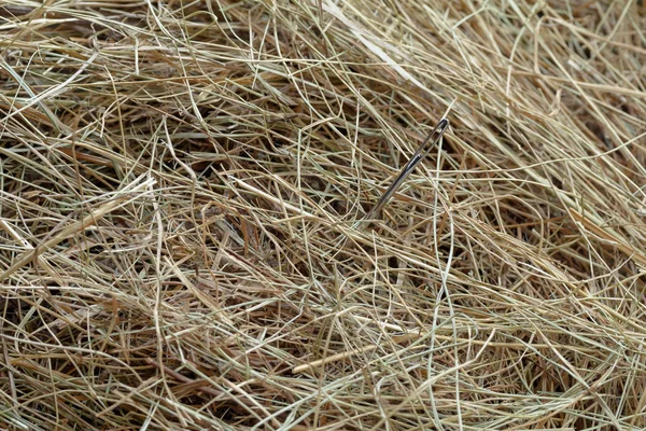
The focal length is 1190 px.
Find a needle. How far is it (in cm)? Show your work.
Position in the image: (408, 168)
Edges: (355, 226), (447, 120)
Size in pixels = √((447 − 355)² + (226 − 120)²) = 140 px
Real size ≈ 4.5 cm
Depth = focal length × real size / size in pixels = 1190 × 4.5 / 140 = 38.2 cm
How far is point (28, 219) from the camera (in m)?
0.351
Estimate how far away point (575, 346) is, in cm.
35.7
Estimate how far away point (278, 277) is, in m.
0.351
